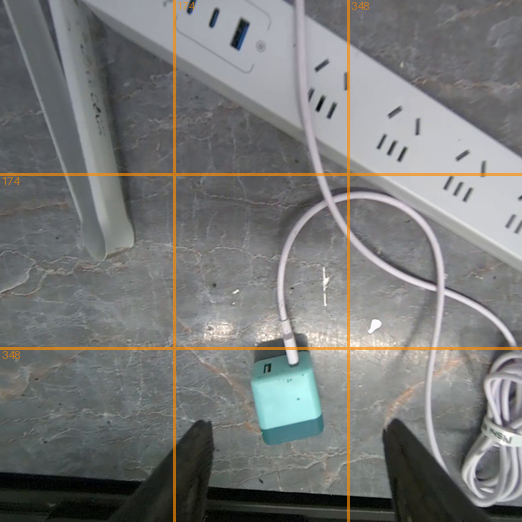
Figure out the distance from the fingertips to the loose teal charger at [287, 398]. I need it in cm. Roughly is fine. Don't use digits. Nine centimetres.
